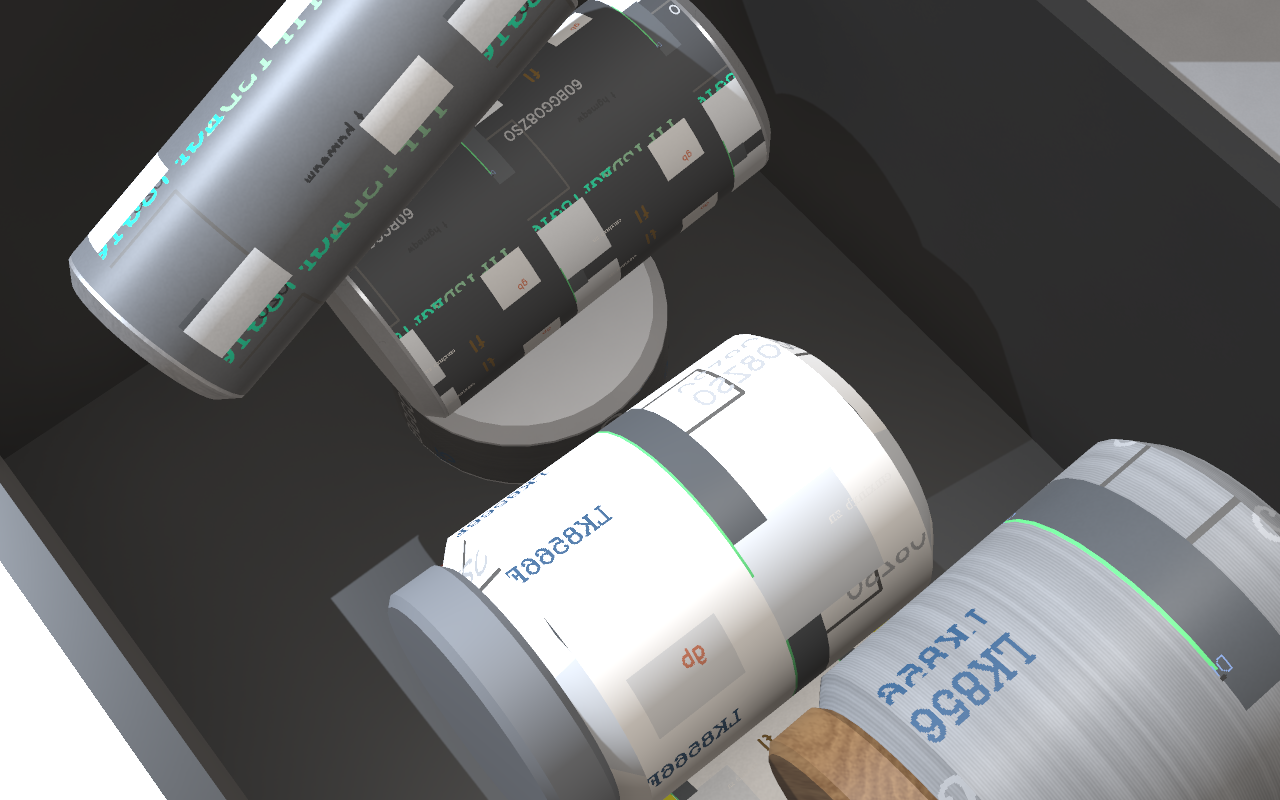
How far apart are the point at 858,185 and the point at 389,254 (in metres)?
0.152

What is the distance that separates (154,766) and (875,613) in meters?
0.162

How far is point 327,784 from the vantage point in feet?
1.667

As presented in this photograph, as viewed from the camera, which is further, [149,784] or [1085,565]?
[149,784]

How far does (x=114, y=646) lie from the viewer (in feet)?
1.152

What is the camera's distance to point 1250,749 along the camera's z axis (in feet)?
1.188

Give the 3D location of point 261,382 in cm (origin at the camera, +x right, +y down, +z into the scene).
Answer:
(-11.6, -0.5, 56.6)

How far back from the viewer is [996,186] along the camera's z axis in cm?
48.0

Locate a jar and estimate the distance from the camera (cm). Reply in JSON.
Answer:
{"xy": [669, 579], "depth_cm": 38.6}

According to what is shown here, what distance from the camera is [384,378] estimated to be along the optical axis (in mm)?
566

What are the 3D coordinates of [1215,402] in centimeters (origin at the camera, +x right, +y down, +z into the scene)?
(14.2, 0.1, 45.6)

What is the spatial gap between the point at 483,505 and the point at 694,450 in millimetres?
158

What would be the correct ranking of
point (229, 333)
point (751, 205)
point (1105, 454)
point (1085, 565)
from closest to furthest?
point (1085, 565) < point (1105, 454) < point (229, 333) < point (751, 205)

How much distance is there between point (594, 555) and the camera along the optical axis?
0.387m

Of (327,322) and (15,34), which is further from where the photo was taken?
(327,322)

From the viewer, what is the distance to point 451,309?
18.51 inches

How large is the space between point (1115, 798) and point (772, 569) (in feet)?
0.277

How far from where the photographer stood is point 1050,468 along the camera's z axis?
1.793ft
